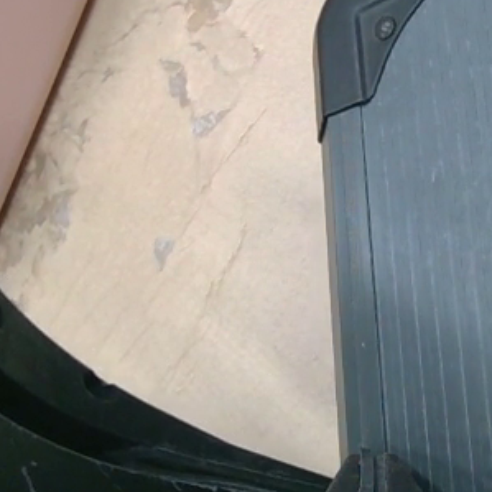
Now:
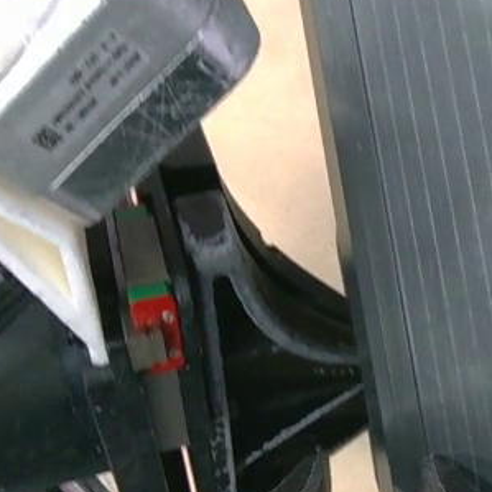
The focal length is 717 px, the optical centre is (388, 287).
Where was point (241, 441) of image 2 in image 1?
out of view
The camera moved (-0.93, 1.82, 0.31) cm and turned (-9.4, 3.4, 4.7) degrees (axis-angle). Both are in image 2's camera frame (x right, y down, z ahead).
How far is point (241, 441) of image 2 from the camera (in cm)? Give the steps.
In image 1: out of view, so can't triangulate
Depth ≈ 18.0 cm
